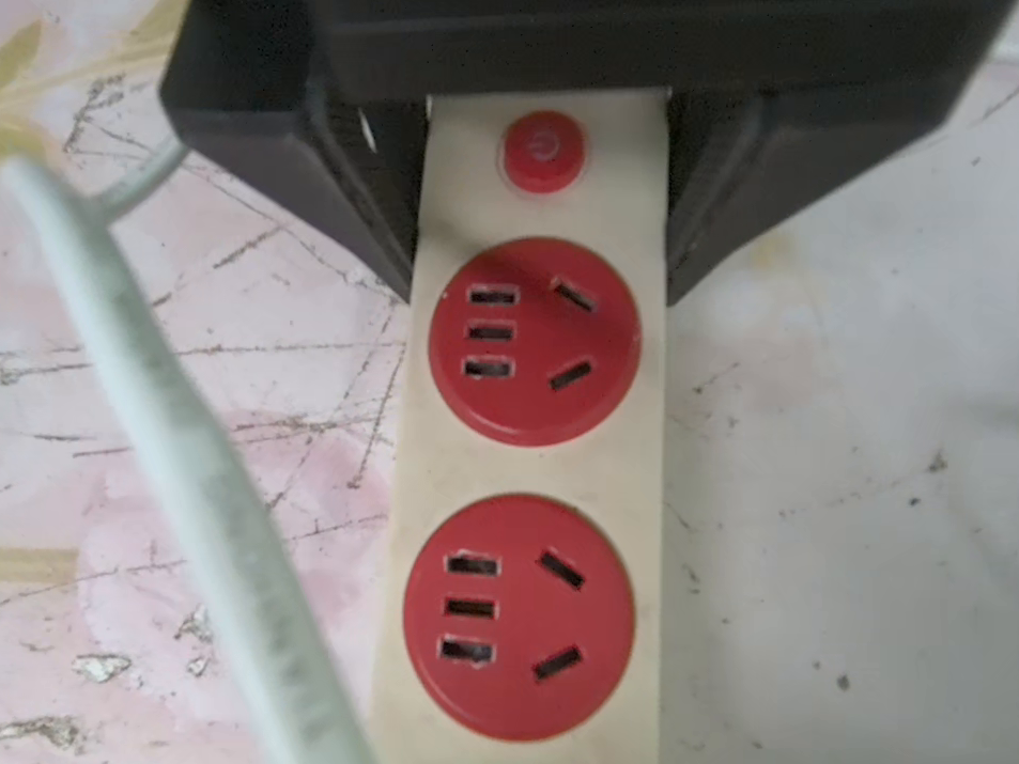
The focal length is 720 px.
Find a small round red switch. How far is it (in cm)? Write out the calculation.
Pixel: (542, 151)
Opposite edges: (502, 152), (586, 152)
Span in pixels = 586 − 502 = 84 px
Physical span ≈ 1.6 cm
Distance = focal length × physical span ÷ span in pixels = 720 × 1.6 ÷ 84 = 13.7 cm
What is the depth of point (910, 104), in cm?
8.2
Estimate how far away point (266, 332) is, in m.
0.17
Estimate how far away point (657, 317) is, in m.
0.12
